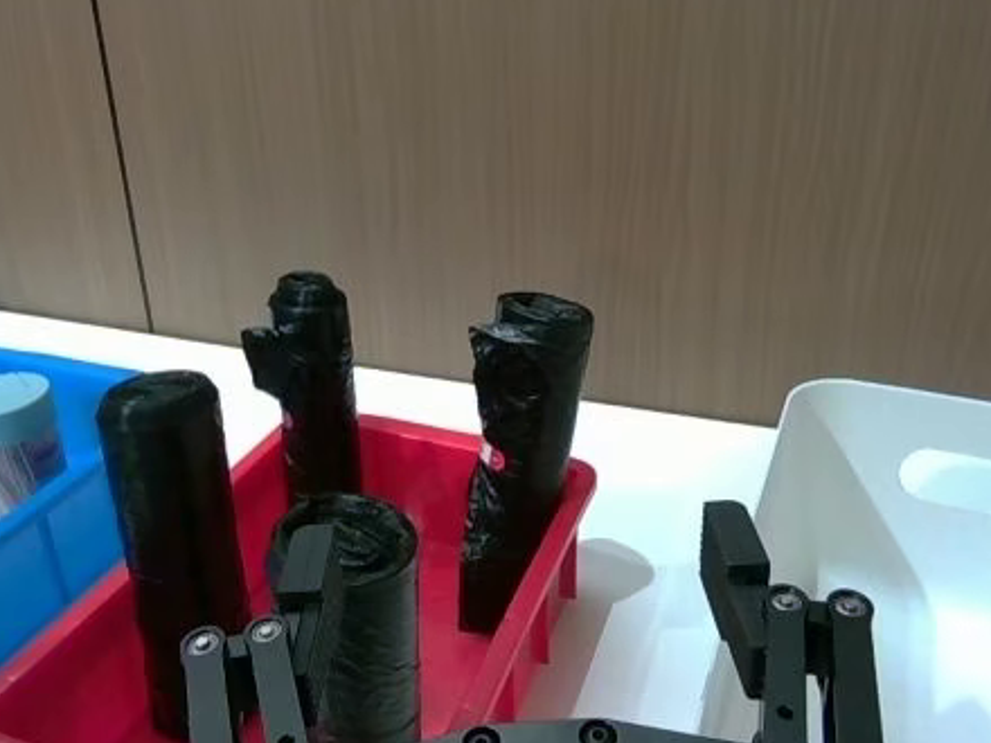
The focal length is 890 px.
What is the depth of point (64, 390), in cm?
54.8
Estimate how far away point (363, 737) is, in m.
0.263
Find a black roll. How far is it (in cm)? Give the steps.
Position in the image: (161, 435)
Edge pixels: (127, 562), (238, 545)
Span in pixels = sqrt((238 - 127)**2 + (562 - 545)**2) = 112 px
Physical span ~ 4.2 cm
Depth = focal length * physical span / span in pixels = 890 * 4.2 / 112 = 33.4 cm
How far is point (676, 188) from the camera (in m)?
0.576
